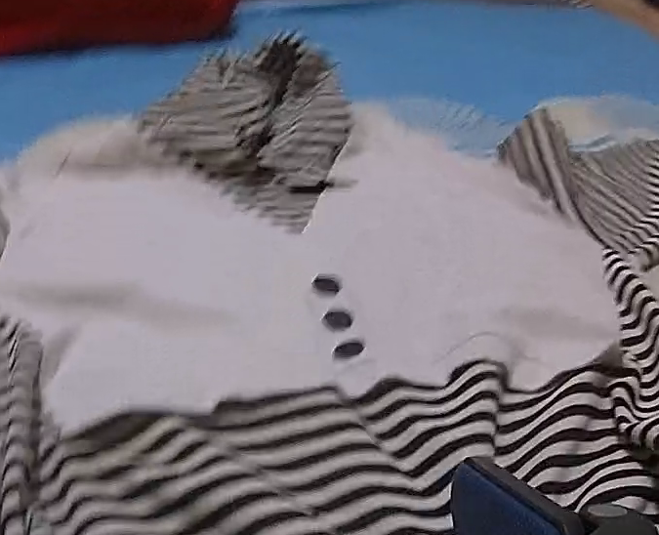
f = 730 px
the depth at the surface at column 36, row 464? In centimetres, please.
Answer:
34.9 cm
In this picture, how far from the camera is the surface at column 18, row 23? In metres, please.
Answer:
0.973 m
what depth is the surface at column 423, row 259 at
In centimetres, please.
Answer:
55.3 cm
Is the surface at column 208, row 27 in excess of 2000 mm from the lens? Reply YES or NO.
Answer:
NO
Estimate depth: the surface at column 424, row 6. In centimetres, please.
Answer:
128.8 cm
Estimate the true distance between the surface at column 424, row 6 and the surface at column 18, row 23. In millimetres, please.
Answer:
727 mm
